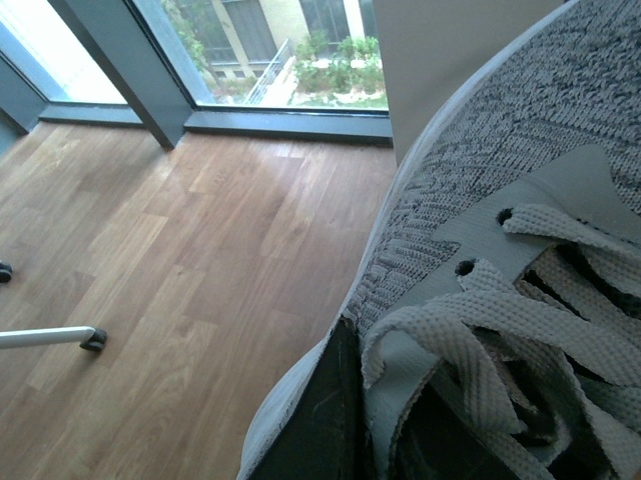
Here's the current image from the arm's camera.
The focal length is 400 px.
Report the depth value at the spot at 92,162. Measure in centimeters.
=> 136 cm
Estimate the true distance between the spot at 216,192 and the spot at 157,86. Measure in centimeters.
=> 37 cm
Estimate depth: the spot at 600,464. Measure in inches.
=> 3 in
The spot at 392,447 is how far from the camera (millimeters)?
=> 63 mm
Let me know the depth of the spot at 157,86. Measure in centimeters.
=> 116 cm
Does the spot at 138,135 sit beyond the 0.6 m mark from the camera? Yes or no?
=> yes
